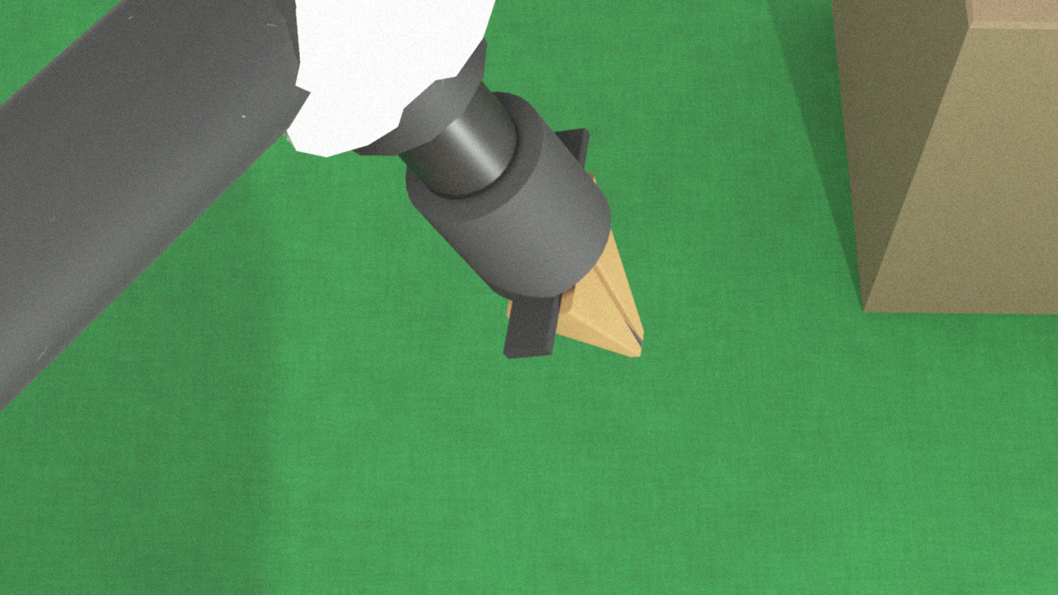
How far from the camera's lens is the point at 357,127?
89.5cm

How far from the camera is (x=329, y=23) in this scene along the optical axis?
2.742ft

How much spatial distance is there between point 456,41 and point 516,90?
1.66 meters

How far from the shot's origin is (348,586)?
2274 mm

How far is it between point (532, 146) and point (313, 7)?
15.9cm

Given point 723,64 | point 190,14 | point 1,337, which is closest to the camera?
point 1,337

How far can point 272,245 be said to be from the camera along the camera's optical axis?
2442 millimetres

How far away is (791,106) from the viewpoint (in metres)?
2.56

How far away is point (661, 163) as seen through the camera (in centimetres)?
251.8

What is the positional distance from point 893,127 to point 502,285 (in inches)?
53.36

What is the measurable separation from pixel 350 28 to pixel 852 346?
5.376 feet

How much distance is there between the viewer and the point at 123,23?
0.82 meters

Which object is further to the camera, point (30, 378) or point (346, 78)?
point (346, 78)

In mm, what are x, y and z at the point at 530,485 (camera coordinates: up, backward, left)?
(-173, -2335, -1)

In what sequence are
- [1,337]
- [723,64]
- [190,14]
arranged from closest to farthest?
[1,337]
[190,14]
[723,64]

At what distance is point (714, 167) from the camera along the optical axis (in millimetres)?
2520

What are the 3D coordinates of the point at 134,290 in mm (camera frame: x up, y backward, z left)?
(7, -2408, 374)

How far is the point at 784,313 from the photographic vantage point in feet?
8.01

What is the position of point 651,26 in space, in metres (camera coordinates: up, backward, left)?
(0.277, -2.599, -0.125)

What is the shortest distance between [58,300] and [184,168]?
0.07m

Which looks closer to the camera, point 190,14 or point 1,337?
point 1,337

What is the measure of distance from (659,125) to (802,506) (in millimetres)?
432
